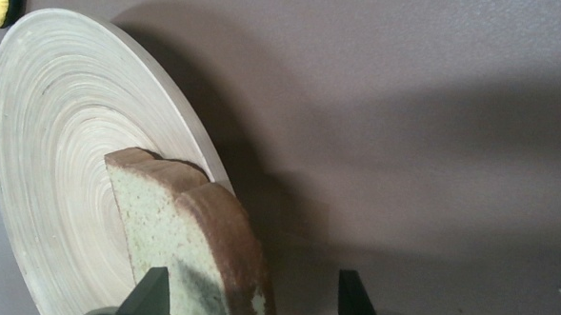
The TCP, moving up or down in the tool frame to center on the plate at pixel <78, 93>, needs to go 0.089 m up.
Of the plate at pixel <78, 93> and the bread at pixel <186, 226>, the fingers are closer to the bread.
